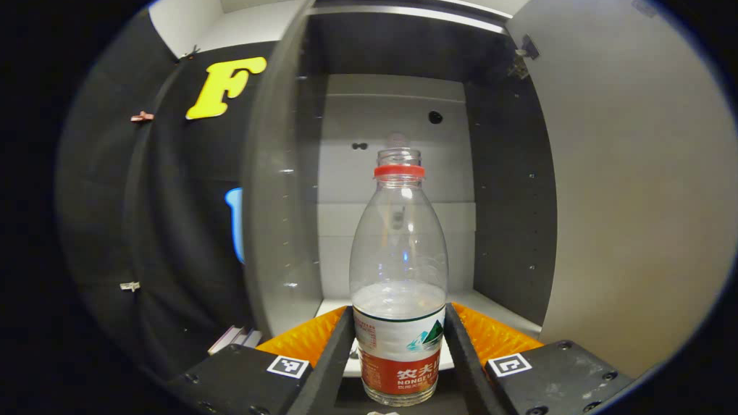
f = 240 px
The estimated depth of the white cabinet floor at pixel x=486, y=303 from the camera is 41 cm.
In terms of distance to the camera, between the surface at x=589, y=171 and the surface at x=479, y=135 the larger belongs to the surface at x=479, y=135.
In the real scene, the white cabinet floor at pixel x=486, y=303 and the surface at x=369, y=33 are separated by 66 cm, point to point.
The camera is separated from the surface at x=369, y=33 by 32 cm.
From the lens, the surface at x=253, y=306 is about 19 cm away.
